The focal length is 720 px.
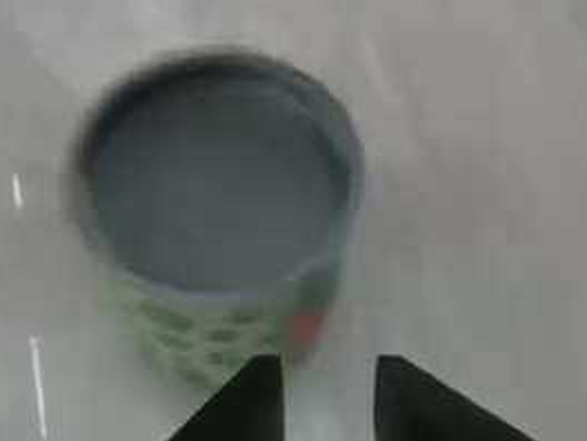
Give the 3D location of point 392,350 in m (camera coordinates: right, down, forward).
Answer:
(0.026, 0.035, 0.194)

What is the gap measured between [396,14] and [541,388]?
0.450 ft

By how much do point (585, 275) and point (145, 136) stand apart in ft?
0.428

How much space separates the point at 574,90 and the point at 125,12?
0.506 feet

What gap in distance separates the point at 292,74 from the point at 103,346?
88mm

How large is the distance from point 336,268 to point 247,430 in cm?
8.0

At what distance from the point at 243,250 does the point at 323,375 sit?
60 millimetres

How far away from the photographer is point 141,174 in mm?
155

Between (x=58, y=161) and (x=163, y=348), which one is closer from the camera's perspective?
(x=163, y=348)

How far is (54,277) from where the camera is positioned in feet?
0.658

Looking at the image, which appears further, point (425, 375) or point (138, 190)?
point (138, 190)

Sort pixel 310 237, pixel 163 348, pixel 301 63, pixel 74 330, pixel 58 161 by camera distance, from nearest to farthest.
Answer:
1. pixel 310 237
2. pixel 163 348
3. pixel 74 330
4. pixel 58 161
5. pixel 301 63

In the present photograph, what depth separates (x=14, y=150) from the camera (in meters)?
0.222

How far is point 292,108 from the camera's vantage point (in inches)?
6.53

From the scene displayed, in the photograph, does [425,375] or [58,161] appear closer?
[425,375]

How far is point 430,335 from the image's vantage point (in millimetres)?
197

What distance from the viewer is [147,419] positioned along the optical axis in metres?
0.182

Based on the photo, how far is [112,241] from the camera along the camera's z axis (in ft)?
0.472

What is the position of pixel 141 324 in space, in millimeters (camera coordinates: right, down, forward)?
(-35, 23, 161)

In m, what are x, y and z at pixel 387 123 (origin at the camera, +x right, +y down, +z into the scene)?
(0.030, -0.030, 0.233)

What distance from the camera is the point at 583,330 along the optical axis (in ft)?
0.656

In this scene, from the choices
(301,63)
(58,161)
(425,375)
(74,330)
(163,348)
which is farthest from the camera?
(301,63)

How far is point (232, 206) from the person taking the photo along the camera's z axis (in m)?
0.152
